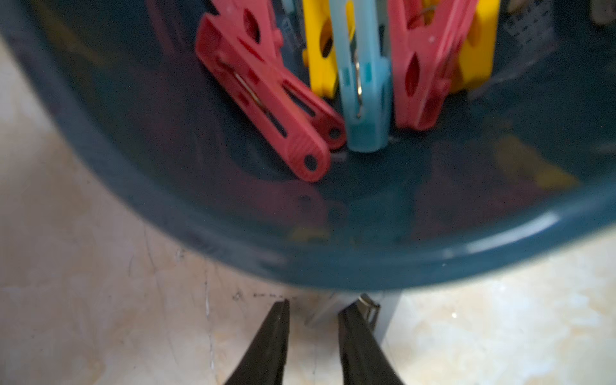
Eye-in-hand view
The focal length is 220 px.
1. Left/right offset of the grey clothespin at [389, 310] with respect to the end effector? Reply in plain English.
Around 3 centimetres right.
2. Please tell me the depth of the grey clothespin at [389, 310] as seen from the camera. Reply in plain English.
Around 9 centimetres.
